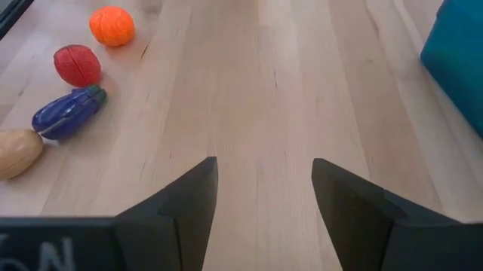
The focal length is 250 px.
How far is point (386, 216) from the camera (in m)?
0.062
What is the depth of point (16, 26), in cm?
37.3
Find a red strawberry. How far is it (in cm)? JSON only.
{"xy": [77, 64], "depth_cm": 26.3}
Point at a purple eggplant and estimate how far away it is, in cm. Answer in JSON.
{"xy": [68, 113], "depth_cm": 23.6}
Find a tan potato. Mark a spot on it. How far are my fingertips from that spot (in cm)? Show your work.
Where the fingertips would meet: pixel (264, 176), depth ≈ 10.9 cm
Tan potato: pixel (18, 153), depth ≈ 21.7 cm
Ahead = object depth - fingertip depth = 21.7 - 10.9 = 10.8 cm
Right of the fingertips ≈ -20.8 cm
Down from the fingertips ≈ -0.2 cm
Straight-line distance = √(ahead² + right² + down²) = √(10.8² + (-20.8)² + (-0.2)²) = 23.4 cm
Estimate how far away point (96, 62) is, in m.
0.280
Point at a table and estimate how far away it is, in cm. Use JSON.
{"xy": [287, 89], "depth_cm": 26.1}
